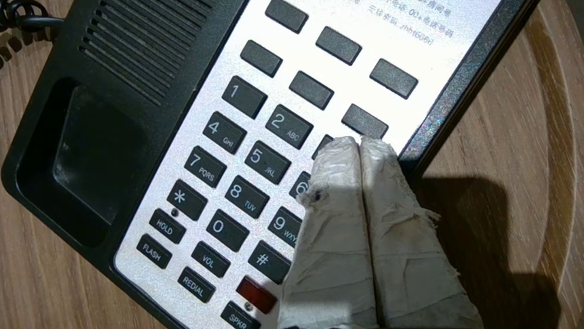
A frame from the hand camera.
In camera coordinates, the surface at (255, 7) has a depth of 5 inches.
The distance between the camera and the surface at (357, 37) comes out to 5 inches.
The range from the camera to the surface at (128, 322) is 7 inches.
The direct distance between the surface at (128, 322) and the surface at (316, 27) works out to 6 inches.
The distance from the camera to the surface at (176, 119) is 6 inches.
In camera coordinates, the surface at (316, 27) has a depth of 5 inches.
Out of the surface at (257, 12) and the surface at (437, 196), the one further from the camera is the surface at (437, 196).
